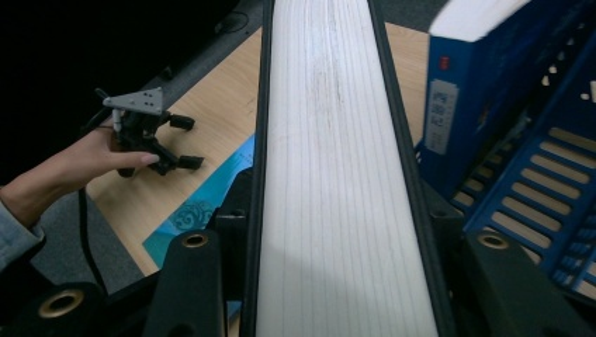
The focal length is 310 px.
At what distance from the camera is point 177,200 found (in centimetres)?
48.7

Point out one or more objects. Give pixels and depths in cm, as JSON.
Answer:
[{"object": "blue-spined book", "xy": [465, 84], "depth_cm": 20.1}]

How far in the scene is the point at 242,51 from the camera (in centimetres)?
64.4

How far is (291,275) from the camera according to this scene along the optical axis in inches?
2.62

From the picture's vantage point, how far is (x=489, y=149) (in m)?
0.36

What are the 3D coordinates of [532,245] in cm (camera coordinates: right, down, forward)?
(25.2, 8.3, 32.5)

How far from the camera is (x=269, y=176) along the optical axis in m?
0.08

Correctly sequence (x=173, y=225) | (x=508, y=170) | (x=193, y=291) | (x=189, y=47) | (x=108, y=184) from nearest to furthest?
(x=193, y=291) < (x=508, y=170) < (x=173, y=225) < (x=108, y=184) < (x=189, y=47)

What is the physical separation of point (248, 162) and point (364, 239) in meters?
0.38

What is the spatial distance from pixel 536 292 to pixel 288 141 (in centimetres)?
6.1

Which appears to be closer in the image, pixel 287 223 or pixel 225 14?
pixel 287 223

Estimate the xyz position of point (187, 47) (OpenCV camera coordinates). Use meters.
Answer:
(-0.594, -0.659, 1.652)

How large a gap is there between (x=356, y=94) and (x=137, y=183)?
531 millimetres

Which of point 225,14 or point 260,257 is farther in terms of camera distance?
point 225,14

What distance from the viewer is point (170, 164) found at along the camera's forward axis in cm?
46.7

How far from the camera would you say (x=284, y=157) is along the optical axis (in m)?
0.08

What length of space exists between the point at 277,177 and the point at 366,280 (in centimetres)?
3.2

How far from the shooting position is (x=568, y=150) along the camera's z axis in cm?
36.6
